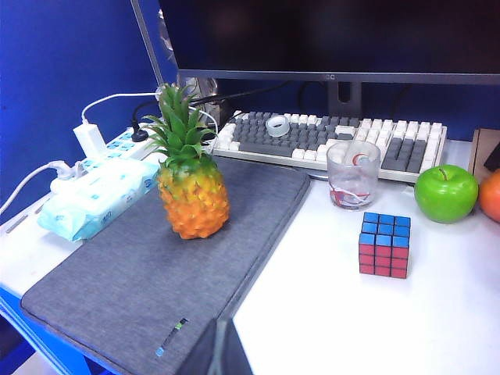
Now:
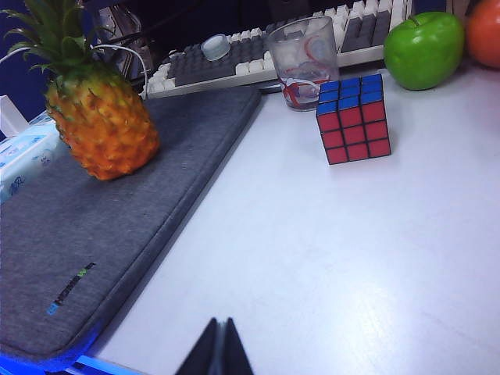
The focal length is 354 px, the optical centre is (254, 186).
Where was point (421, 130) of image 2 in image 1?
[431, 262]
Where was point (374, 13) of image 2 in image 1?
[413, 139]
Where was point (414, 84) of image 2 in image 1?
[433, 217]
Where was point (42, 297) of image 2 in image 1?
[151, 340]
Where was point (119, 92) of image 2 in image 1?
[213, 182]
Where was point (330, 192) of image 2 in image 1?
[358, 299]
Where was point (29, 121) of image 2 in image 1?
[106, 143]
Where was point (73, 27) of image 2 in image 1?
[193, 138]
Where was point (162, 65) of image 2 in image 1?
[228, 123]
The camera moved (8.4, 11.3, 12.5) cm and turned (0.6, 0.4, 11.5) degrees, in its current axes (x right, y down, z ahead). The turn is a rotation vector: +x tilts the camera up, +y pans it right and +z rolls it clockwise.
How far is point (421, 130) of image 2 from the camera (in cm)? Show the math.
Match in image 1: (431, 262)
Lens distortion: small
With the camera's turn undone = (431, 262) rotated by (-0.6, -0.4, -11.5) degrees = (440, 229)
Disparity in y = 229 - 130 = 99 px
Pixels from centre = 229 - 186 = 43 px
Depth = (focal length * move down - pixels from centre * move ahead) / disparity = (354 * 11.3 - 43 * 12.5) / 99 = (4000.2 - 537.5) / 99 = 3462.7 / 99 = 35.0 cm
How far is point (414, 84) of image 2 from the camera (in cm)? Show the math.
Match in image 1: (433, 217)
Lens distortion: small
With the camera's turn undone = (433, 217) rotated by (-0.6, -0.4, -11.5) degrees = (433, 185)
Disparity in y = 185 - 84 = 101 px
Pixels from centre = 185 - 186 = -1 px
Depth = (focal length * move down - pixels from centre * move ahead) / disparity = (354 * 11.3 - (-1) * 12.5) / 101 = (4000.2 - (-12.5)) / 101 = 4012.7 / 101 = 39.7 cm
